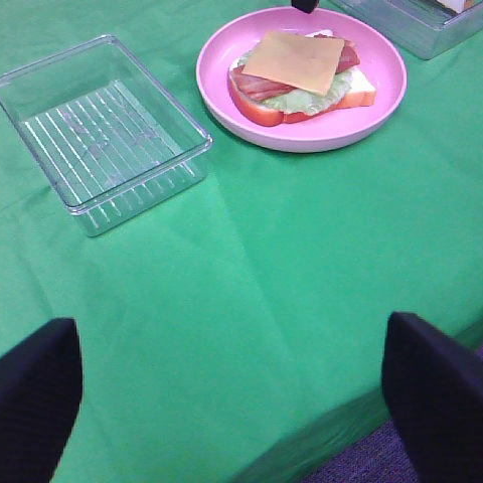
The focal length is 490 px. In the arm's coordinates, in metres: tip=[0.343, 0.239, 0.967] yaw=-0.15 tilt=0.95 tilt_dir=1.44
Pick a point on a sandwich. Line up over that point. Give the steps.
Sandwich: pixel (296, 77)
Where the gripper would land: (230, 476)
Offset right in the image ≈ 0.066 m
Offset up in the image ≈ 0.350 m
Image right, in the arm's axes = (cos(yaw), sin(yaw)) = (cos(-0.15), sin(-0.15)) = (0.989, -0.149)
Image up, in the arm's axes = (-sin(yaw), cos(yaw)) = (0.149, 0.989)
Move = offset right × image right + offset up × image up = 0.066 × (0.989, -0.149) + 0.350 × (0.149, 0.989) = (0.117, 0.336) m
Goal = tip + move = (0.343, 0.239) + (0.117, 0.336) = (0.460, 0.575) m
Distance to move = √(0.117² + 0.336²) = 0.356 m
Already lined up (within 0.02 m)? 0.356 ≥ 0.02, so no
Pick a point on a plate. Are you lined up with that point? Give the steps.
Plate: pixel (334, 130)
Where the gripper would land: (230, 476)
Offset right in the image ≈ 0.103 m
Offset up in the image ≈ 0.304 m
Image right, in the arm's axes = (cos(yaw), sin(yaw)) = (cos(-0.15), sin(-0.15)) = (0.989, -0.149)
Image up, in the arm's axes = (-sin(yaw), cos(yaw)) = (0.149, 0.989)
Move = offset right × image right + offset up × image up = 0.103 × (0.989, -0.149) + 0.304 × (0.149, 0.989) = (0.147, 0.285) m
Goal = tip + move = (0.343, 0.239) + (0.147, 0.285) = (0.490, 0.524) m
Distance to move = √(0.147² + 0.285²) = 0.321 m
Lined up (within 0.02 m)? 0.321 ≥ 0.02, so no
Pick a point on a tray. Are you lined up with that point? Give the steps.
Tray: pixel (117, 146)
Where the gripper would land: (230, 476)
Offset right in the image ≈ -0.111 m
Offset up in the image ≈ 0.290 m
Image right, in the arm's axes = (cos(yaw), sin(yaw)) = (cos(-0.15), sin(-0.15)) = (0.989, -0.149)
Image up, in the arm's axes = (-sin(yaw), cos(yaw)) = (0.149, 0.989)
Move = offset right × image right + offset up × image up = -0.111 × (0.989, -0.149) + 0.290 × (0.149, 0.989) = (-0.067, 0.303) m
Goal = tip + move = (0.343, 0.239) + (-0.067, 0.303) = (0.276, 0.542) m
Distance to move = √((-0.067)² + 0.303²) = 0.310 m
Lined up (within 0.02 m)? 0.310 ≥ 0.02, so no
